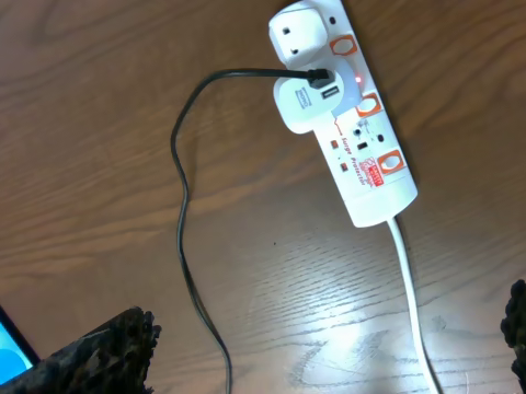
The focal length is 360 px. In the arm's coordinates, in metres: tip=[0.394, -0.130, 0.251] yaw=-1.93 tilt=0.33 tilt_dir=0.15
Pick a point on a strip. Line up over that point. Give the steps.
Strip: at (366, 164)
Going straight down, the gripper lands at: (359, 198)
Error right in the picture ≈ 0.005 m
Error up in the picture ≈ 0.031 m
Picture right, in the arm's axes = (cos(yaw), sin(yaw)) = (cos(-1.93), sin(-1.93)) = (-0.352, -0.936)
Picture up, in the arm's axes = (-sin(yaw), cos(yaw)) = (0.936, -0.352)
Move = error right × picture right + error up × picture up = 0.005 × (-0.352, -0.936) + 0.031 × (0.936, -0.352) = (0.027, -0.016) m
Target = tip + move = (0.394, -0.130) + (0.027, -0.016) = (0.421, -0.146) m
Distance to move = √(0.027² + (-0.016)²) = 0.031 m
Lined up already (within 0.02 m)? 0.031 ≥ 0.02, so no
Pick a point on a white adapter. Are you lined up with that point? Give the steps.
White adapter: at (308, 101)
Going straight down, the gripper lands at: (359, 198)
Error right in the picture ≈ -0.040 m
Error up in the picture ≈ 0.082 m
Picture right, in the arm's axes = (cos(yaw), sin(yaw)) = (cos(-1.93), sin(-1.93)) = (-0.352, -0.936)
Picture up, in the arm's axes = (-sin(yaw), cos(yaw)) = (0.936, -0.352)
Move = error right × picture right + error up × picture up = -0.040 × (-0.352, -0.936) + 0.082 × (0.936, -0.352) = (0.091, 0.009) m
Target = tip + move = (0.394, -0.130) + (0.091, 0.009) = (0.485, -0.121) m
Distance to move = √(0.091² + 0.009²) = 0.091 m
Lined up (within 0.02 m)? 0.091 ≥ 0.02, so no
